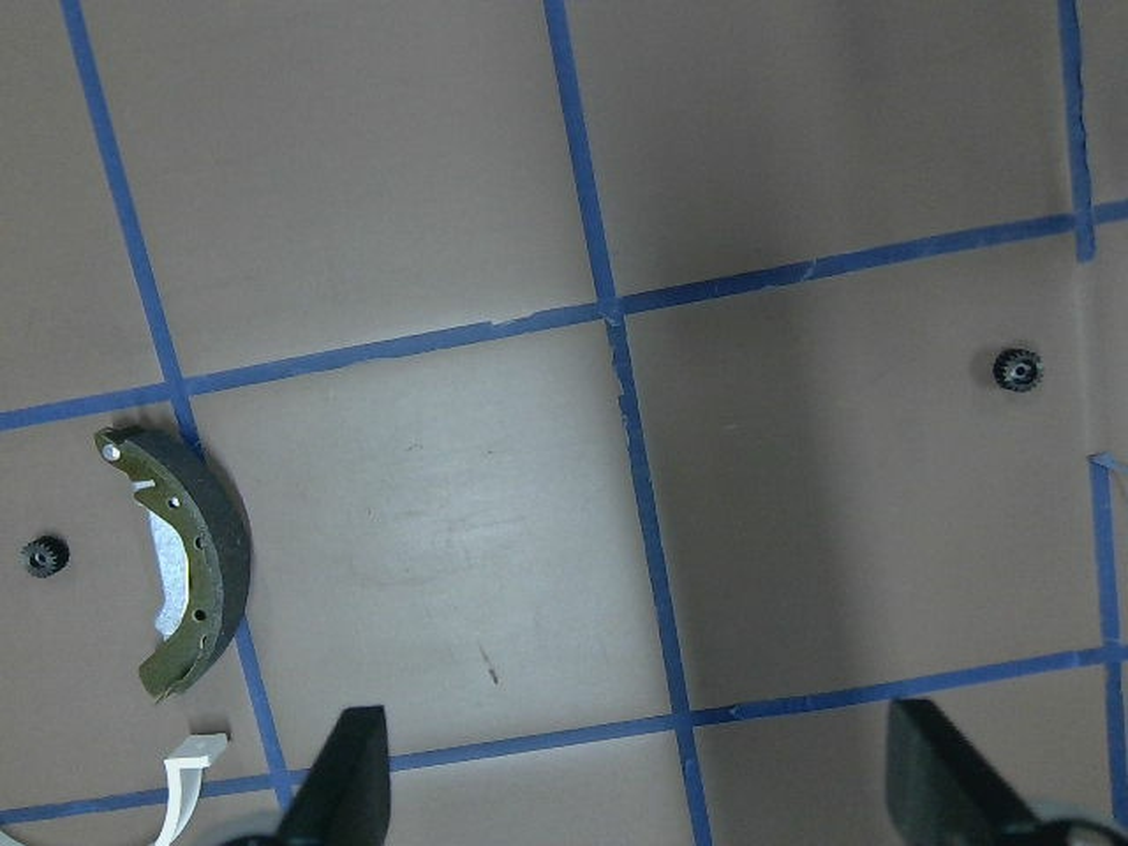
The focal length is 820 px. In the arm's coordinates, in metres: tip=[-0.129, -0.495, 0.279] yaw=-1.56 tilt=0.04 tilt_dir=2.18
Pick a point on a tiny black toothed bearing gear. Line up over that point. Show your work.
Tiny black toothed bearing gear: at (1019, 371)
Spot straight below the gripper: (614, 459)
Gap right in the image: about 0.210 m
Gap up in the image: about 0.046 m
Image right, in the arm's axes = (cos(yaw), sin(yaw)) = (cos(-1.56), sin(-1.56)) = (0.011, -1.000)
Image up, in the arm's axes = (-sin(yaw), cos(yaw)) = (1.000, 0.011)
Move = gap right * image right + gap up * image up = 0.210 * (0.011, -1.000) + 0.046 * (1.000, 0.011) = (0.048, -0.209) m
Goal = tip + move = (-0.129, -0.495) + (0.048, -0.209) = (-0.081, -0.704) m
Length of the move = sqrt(0.048^2 + (-0.209)^2) = 0.214 m
Lined up before moving (within 0.02 m)? 0.214 >= 0.02, so no
